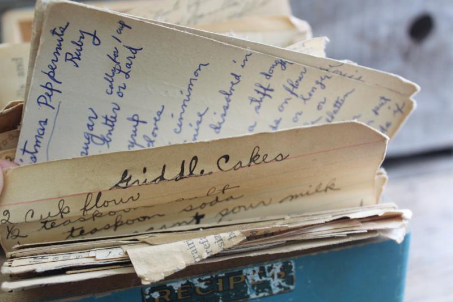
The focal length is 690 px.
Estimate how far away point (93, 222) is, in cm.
21.3
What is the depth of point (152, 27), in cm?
20.1
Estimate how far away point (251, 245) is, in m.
0.21
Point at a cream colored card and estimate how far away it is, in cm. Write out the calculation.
Location: (264, 29)
Endpoints: (194, 26), (311, 31)
Apparent size = √((311 - 194)² + (31 - 26)²) = 117 px
Actual size ≈ 4.4 cm
Depth = focal length · actual size / apparent size = 690 · 4.4 / 117 = 25.9 cm
